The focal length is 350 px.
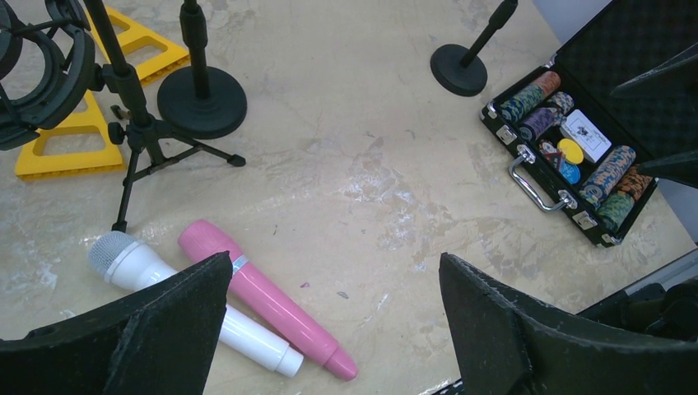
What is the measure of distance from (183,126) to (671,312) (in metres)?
0.65

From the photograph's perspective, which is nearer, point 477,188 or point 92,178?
point 92,178

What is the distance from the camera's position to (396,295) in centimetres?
44.3

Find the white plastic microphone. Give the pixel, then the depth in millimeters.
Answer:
(136, 265), 333 millimeters

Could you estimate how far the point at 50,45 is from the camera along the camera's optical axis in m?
0.18

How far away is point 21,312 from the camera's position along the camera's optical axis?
0.33 m

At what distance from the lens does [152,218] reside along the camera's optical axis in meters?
0.40

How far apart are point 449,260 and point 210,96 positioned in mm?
420

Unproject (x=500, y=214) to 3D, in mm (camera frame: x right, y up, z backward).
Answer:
(224, -21, -542)

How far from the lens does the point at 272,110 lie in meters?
0.50

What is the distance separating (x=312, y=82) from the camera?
1.758 feet

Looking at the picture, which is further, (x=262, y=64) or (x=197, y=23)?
(x=262, y=64)

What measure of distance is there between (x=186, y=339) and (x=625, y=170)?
727mm

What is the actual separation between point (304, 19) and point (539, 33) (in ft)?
1.75

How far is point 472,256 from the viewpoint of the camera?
1.634ft

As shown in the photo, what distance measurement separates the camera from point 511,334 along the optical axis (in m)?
0.08

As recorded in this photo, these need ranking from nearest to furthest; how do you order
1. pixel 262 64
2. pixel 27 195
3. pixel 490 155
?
pixel 27 195, pixel 262 64, pixel 490 155

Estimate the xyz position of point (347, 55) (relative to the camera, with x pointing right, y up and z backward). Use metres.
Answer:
(-0.011, 0.238, -0.579)
